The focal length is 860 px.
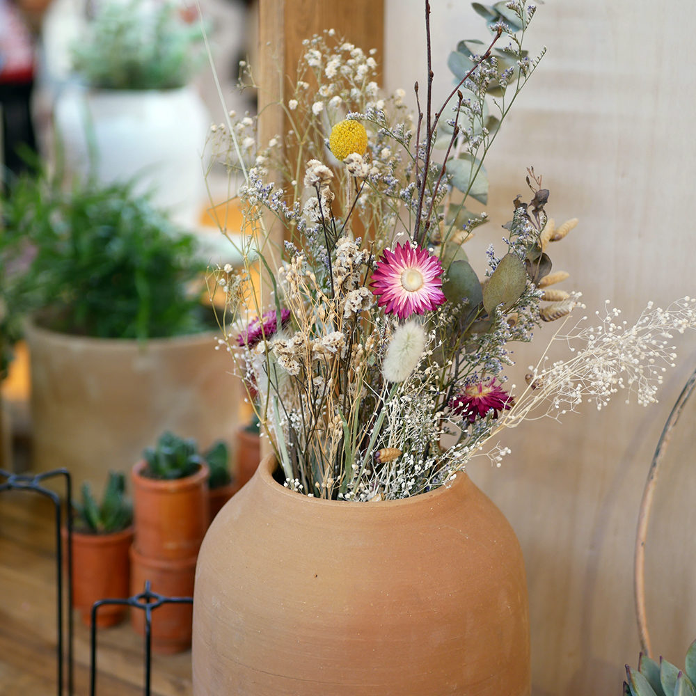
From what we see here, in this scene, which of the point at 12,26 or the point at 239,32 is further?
the point at 239,32

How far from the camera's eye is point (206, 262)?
5.21ft

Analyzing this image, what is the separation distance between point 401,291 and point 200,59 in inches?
62.9

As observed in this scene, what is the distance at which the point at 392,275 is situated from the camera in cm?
66

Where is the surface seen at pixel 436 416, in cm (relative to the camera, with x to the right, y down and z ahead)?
(7, 6, 73)

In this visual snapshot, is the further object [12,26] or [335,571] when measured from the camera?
[12,26]

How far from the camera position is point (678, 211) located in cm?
82

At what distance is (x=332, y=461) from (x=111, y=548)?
0.58 metres

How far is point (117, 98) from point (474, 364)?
1.46 meters

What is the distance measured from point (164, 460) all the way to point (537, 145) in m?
0.61

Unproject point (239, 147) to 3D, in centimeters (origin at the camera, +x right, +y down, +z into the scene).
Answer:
(-10, -18, 78)

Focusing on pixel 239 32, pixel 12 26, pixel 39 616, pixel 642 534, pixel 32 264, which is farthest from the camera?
pixel 239 32

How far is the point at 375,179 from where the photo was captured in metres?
0.73

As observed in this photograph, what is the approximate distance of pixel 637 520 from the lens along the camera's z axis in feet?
2.92

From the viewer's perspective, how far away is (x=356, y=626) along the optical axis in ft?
2.12

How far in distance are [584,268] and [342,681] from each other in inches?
18.7

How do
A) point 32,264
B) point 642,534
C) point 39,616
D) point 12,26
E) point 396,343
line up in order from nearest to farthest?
point 396,343 → point 642,534 → point 39,616 → point 32,264 → point 12,26

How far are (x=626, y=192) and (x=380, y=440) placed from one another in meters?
0.35

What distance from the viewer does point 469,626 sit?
2.21 ft

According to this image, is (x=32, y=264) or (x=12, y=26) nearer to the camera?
(x=32, y=264)

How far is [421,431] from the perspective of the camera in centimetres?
73

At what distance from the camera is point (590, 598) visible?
3.09 feet

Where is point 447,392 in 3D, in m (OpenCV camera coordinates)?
(0.09, 0.04, 0.77)
